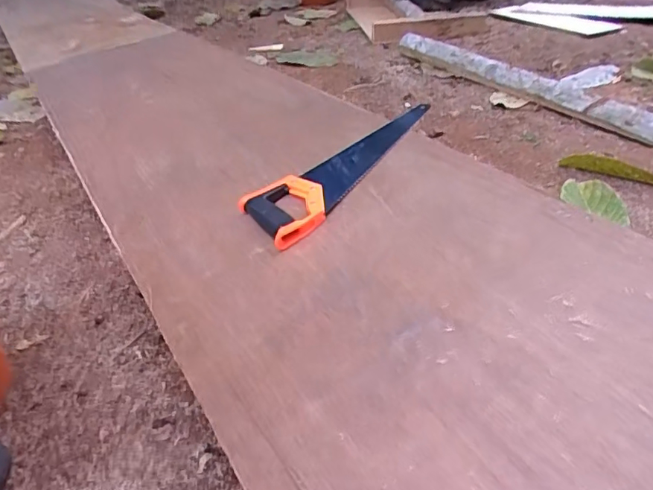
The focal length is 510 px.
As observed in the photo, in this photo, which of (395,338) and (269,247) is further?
(269,247)

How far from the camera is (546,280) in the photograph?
534mm

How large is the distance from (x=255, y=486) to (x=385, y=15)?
2.115 metres

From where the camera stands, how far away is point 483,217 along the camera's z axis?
2.096 ft

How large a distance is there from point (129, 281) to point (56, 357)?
150 millimetres

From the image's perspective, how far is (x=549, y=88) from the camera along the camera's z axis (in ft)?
3.763

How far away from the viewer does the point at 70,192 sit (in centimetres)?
98.1

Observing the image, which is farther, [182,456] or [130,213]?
[130,213]

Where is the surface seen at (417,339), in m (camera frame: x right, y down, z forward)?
(0.089, 0.093, 0.503)

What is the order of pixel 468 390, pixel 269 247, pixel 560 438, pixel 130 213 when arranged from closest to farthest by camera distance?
pixel 560 438 → pixel 468 390 → pixel 269 247 → pixel 130 213

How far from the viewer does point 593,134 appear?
1.012m

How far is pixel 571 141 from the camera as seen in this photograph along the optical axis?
3.288 ft

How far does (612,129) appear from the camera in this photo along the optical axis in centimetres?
100.3

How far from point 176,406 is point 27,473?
0.154 m

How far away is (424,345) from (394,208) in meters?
0.235

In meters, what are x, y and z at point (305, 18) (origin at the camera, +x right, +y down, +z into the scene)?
(-0.077, -0.840, 1.900)

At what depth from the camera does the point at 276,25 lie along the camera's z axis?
198.2cm

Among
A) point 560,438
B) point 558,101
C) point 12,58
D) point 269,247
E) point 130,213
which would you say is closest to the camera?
point 560,438

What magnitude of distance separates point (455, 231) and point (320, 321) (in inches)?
8.18

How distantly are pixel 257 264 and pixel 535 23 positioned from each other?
4.780 ft

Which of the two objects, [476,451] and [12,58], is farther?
[12,58]

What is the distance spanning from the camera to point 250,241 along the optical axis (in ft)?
2.145

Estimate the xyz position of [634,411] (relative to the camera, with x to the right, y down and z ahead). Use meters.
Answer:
(0.252, 0.136, 0.419)
